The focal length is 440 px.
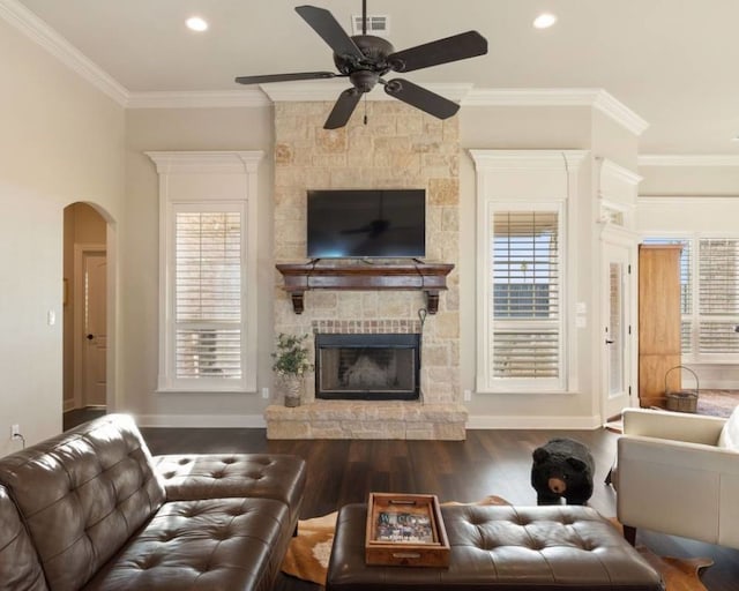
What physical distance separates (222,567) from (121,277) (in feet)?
13.7

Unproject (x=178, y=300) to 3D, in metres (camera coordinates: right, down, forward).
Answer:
(-2.13, 0.06, 4.86)

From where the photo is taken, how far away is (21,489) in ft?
4.75

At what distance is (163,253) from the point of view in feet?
15.9

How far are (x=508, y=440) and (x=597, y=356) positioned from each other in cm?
143

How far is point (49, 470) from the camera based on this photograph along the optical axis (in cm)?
158

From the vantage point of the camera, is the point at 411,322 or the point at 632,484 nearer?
the point at 632,484

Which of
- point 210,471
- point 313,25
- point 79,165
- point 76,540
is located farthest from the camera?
point 79,165

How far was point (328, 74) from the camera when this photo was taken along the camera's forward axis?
2.46m

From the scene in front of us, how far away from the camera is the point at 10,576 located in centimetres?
128

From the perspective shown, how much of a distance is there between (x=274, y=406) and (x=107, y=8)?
12.2ft

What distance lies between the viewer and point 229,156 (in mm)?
4797

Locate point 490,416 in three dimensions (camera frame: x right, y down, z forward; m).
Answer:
(1.33, 1.33, 4.80)

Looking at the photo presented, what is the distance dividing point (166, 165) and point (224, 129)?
75 cm

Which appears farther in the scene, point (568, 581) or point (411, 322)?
point (411, 322)

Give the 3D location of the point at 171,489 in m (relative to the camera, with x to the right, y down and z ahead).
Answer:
(-0.98, 0.97, 2.17)

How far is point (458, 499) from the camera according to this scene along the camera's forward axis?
10.3 ft

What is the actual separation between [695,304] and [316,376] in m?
6.19

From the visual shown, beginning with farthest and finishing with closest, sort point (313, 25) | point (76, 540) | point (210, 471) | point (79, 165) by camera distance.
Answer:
point (79, 165), point (210, 471), point (313, 25), point (76, 540)

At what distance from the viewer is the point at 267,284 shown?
15.9 ft

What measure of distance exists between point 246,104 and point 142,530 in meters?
4.32

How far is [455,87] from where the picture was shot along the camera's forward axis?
4566mm

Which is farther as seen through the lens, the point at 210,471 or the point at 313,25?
the point at 210,471
